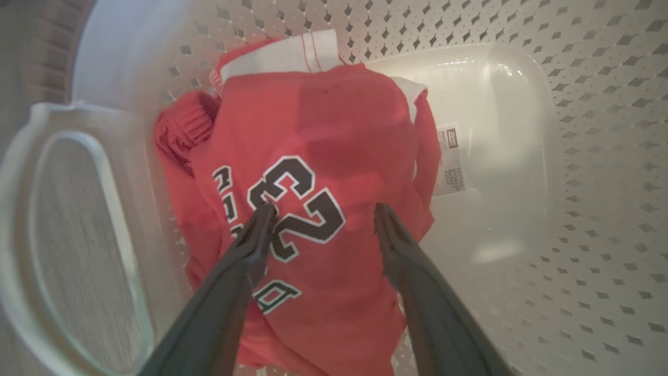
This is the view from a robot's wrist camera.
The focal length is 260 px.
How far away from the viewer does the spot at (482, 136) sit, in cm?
Roughly 22.1 centimetres.
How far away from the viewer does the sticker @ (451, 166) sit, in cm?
Roughly 22.6 centimetres.
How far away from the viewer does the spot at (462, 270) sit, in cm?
Roughly 22.8 centimetres.
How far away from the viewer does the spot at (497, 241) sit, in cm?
Roughly 22.5 centimetres.
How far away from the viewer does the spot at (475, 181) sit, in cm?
Roughly 22.5 centimetres.
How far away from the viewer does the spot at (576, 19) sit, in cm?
Roughly 12.3 centimetres.
